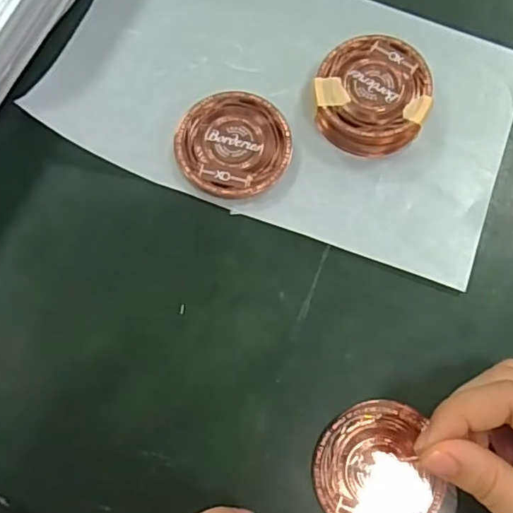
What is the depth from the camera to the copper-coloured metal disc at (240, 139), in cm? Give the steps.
Edge pixels: (173, 145), (292, 145)
Real size parallel to the image plane: about 6.4 cm
Size in pixels = 292 - 173 = 119 px
Focal length: about 550 px
Depth = focal length * real size / size in pixels = 550 * 6.4 / 119 = 29.6 cm
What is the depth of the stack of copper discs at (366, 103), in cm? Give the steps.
Edge pixels: (373, 34), (373, 157)
Real size parallel to the image plane: about 6.7 cm
Size in pixels = 157 - 34 = 123 px
Depth = focal length * real size / size in pixels = 550 * 6.7 / 123 = 30.0 cm
